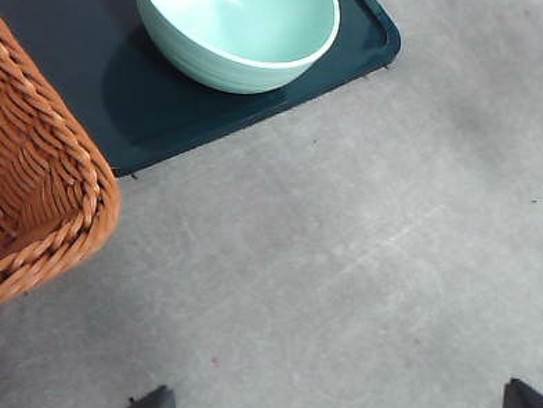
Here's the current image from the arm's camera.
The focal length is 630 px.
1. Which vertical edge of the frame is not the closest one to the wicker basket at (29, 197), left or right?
Right.
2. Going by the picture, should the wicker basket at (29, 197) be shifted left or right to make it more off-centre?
Left.
